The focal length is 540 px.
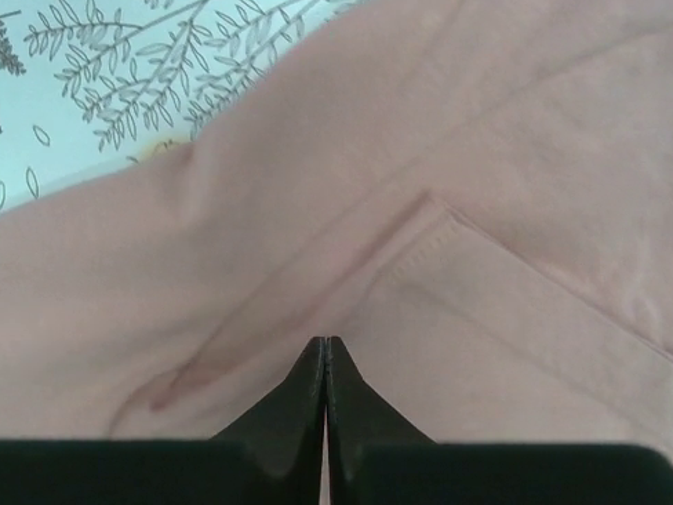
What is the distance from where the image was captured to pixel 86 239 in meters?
0.172

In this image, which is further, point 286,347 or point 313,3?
point 286,347

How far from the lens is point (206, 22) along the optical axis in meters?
0.159

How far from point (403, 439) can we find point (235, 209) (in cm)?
11.0

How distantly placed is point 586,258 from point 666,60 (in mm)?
66

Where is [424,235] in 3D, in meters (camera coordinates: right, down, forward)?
(0.029, -0.005, 0.178)

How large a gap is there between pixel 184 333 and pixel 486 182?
11.2cm

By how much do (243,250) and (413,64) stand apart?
3.07 inches

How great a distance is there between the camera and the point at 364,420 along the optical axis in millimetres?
87

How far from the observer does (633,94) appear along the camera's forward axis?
17.3cm

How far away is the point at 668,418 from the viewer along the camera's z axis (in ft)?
0.662

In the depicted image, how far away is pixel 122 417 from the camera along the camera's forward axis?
185mm

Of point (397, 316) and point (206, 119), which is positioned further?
point (397, 316)

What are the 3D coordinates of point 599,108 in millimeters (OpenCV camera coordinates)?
(83, -45, 173)

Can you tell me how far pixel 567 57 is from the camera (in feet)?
0.552

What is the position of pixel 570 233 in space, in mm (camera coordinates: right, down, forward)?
(79, -6, 184)

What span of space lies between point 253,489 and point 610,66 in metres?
0.176

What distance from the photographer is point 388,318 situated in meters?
0.186

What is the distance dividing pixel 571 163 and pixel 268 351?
0.387 ft

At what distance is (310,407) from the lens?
0.094 meters

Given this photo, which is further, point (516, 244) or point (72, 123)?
point (516, 244)
